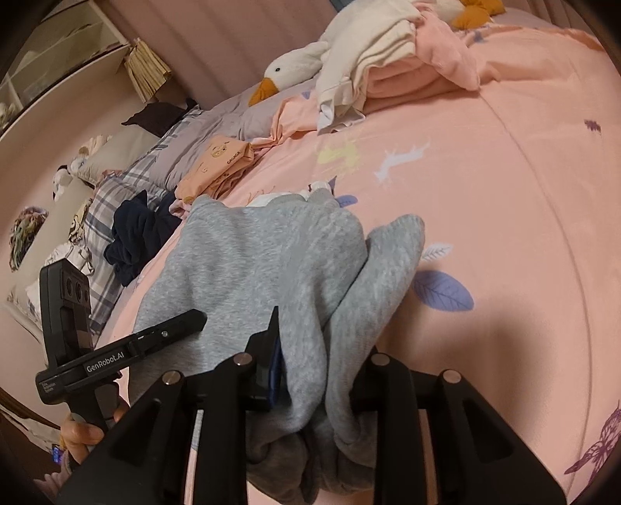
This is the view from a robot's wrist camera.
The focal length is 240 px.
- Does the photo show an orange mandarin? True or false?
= False.
- Find a grey garment. Give the pixel, then the depth in millimetres.
= (252, 264), 185 mm
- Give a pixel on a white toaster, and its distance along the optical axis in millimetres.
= No white toaster visible.
- Which is farther out, point (215, 255) or point (275, 136)?
= point (275, 136)
